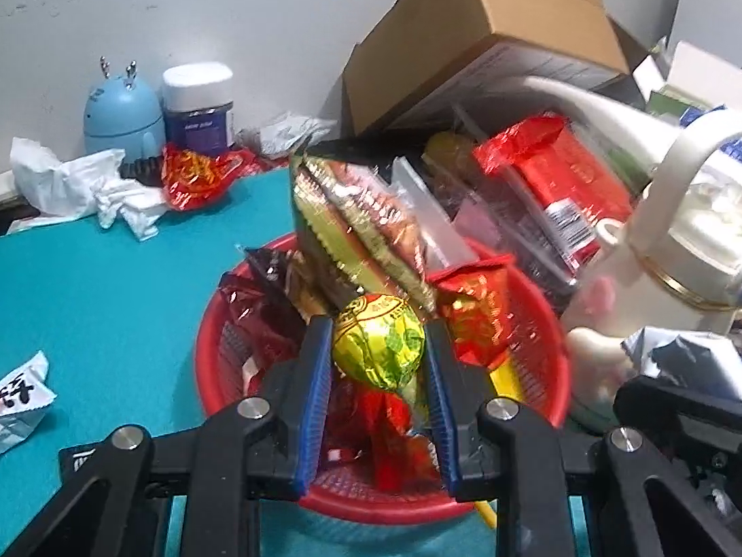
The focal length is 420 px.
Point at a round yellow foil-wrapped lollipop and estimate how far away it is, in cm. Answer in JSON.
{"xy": [376, 331], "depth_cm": 10.7}
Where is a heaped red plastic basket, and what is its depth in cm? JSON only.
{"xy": [550, 383], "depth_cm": 17.5}
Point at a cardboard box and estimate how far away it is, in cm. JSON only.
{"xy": [501, 9], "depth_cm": 28.7}
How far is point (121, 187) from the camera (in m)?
0.299
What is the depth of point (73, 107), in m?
0.339
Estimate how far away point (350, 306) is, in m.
0.117
